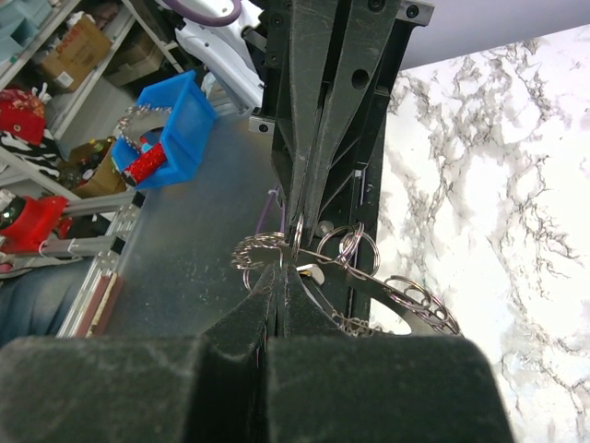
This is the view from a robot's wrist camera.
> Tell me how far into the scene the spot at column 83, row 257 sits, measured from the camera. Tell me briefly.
The spot at column 83, row 257 is at a depth of 33.9 inches.
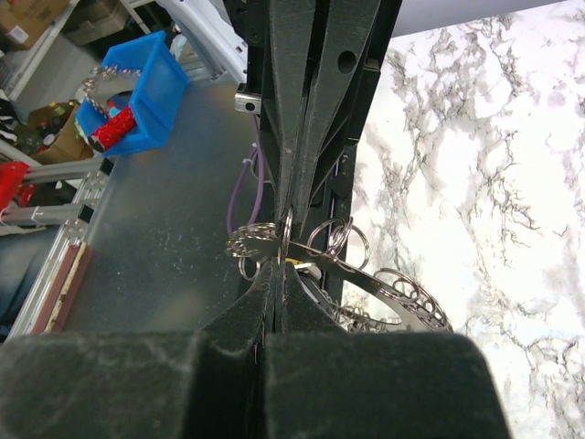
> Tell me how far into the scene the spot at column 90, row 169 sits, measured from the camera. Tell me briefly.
The spot at column 90, row 169 is at a depth of 30.4 inches.
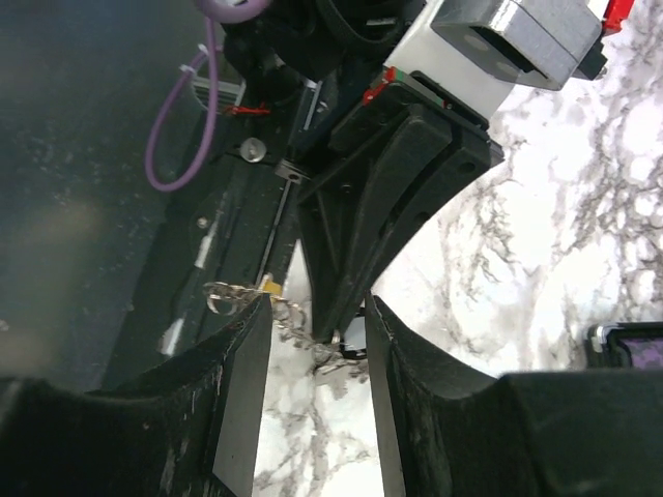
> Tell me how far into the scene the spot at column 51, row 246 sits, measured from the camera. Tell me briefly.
The spot at column 51, row 246 is at a depth of 17.8 inches.
